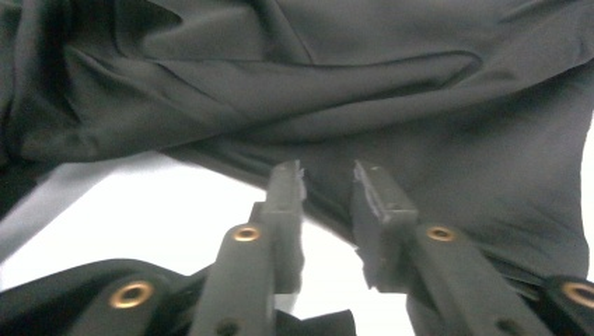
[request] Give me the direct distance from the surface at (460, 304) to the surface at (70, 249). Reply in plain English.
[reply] The vector from the surface at (460, 304) to the surface at (70, 249) has a length of 11.6 cm.
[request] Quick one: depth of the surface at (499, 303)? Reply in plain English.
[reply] The image puts the surface at (499, 303) at a depth of 4.9 cm.
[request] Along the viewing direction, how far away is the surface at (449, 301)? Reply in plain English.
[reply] From the viewpoint of this photo, the surface at (449, 301) is 5.1 cm away.
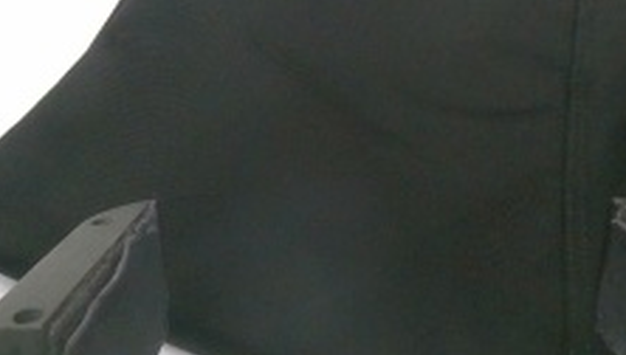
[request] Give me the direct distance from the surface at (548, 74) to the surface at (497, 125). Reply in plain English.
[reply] The vector from the surface at (548, 74) to the surface at (497, 125) has a length of 2.4 cm.
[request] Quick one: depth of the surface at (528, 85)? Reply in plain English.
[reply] The image puts the surface at (528, 85) at a depth of 18.3 cm.
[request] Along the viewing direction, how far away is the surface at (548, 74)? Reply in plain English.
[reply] From the viewpoint of this photo, the surface at (548, 74) is 18.4 cm away.
